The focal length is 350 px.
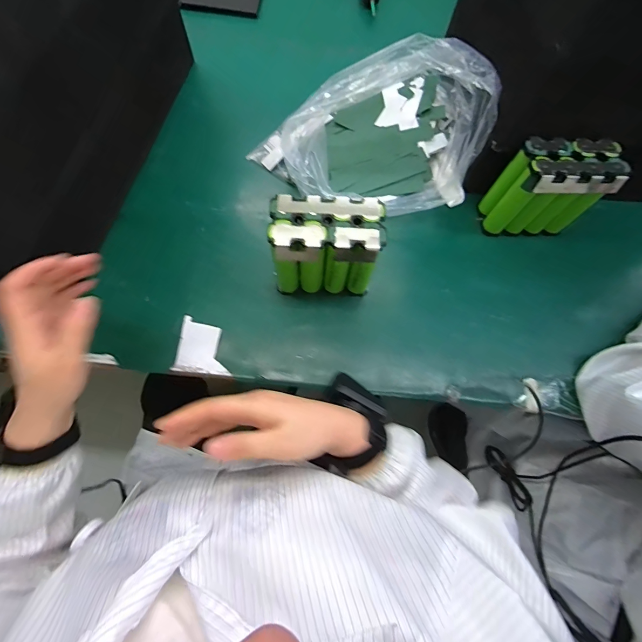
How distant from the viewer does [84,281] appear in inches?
14.27

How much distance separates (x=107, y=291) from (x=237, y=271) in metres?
0.184

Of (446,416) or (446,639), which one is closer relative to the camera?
(446,639)

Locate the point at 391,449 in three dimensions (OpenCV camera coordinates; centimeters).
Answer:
(7.1, 12.8, 34.9)

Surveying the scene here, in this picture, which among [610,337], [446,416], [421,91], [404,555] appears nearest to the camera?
[404,555]

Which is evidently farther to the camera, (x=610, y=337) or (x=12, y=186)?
(x=610, y=337)

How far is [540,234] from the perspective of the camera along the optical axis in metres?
0.576

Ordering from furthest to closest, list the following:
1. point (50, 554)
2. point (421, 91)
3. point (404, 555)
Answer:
point (421, 91) → point (50, 554) → point (404, 555)

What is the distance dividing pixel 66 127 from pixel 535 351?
0.699m

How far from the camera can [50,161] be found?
43.3 cm

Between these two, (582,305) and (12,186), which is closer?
(12,186)

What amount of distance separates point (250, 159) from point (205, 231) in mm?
168

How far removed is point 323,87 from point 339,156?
4.42 inches

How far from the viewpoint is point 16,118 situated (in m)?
0.388

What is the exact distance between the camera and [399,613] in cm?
22.1

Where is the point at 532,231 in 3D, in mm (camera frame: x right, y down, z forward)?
(353, -150, 563)

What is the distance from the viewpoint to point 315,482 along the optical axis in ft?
1.061

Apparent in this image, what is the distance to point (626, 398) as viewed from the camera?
1.295 feet

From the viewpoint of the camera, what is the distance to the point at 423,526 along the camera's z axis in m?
0.275

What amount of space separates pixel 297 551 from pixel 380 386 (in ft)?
0.843

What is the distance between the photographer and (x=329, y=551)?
0.264 meters

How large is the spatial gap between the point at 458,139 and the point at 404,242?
183mm

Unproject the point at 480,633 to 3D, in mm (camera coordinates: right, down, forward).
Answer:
(92, 179, 203)
